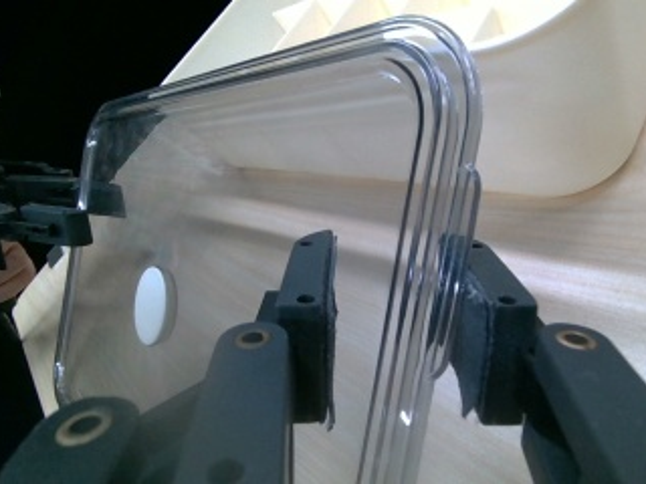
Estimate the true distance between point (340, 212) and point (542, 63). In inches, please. 5.3 in.
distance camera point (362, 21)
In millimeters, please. 268 mm.
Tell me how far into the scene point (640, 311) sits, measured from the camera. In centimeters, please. 12.5 cm.
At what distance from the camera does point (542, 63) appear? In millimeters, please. 112 mm.
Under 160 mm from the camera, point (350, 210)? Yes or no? No.
